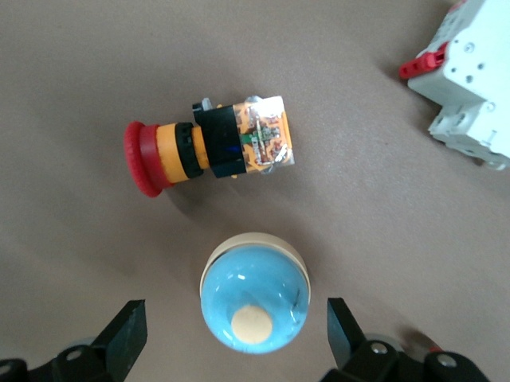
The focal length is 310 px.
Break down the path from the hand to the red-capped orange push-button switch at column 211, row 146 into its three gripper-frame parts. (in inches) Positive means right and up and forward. -0.4, 3.3, -0.5
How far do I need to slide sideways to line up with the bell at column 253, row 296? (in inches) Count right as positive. 0.4
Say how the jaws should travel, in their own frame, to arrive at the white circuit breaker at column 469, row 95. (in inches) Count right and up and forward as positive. 4.1, 4.1, -0.8
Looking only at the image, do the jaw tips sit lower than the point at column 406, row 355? no
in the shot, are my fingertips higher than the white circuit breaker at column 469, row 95 no
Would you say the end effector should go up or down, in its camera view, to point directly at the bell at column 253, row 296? up
